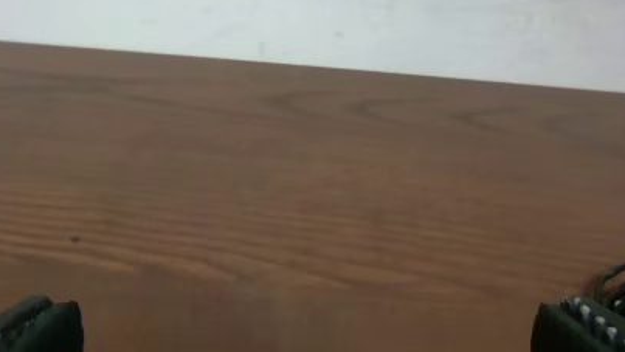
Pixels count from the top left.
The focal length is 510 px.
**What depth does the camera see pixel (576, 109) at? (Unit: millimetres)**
568

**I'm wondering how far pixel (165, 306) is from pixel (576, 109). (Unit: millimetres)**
495

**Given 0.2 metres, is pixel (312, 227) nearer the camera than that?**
nope

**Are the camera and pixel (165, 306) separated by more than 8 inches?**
yep

